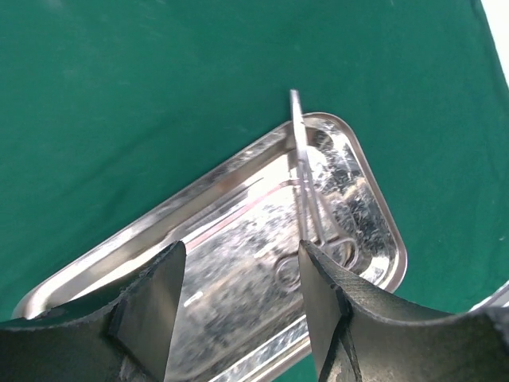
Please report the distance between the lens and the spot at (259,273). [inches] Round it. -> 9 inches
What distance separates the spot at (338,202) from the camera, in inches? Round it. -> 9 inches
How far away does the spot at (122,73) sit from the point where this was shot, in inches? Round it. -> 7 inches
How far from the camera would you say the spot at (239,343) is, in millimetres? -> 237 millimetres
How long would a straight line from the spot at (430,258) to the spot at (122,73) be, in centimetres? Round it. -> 27 centimetres
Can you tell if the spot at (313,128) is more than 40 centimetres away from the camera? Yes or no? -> no
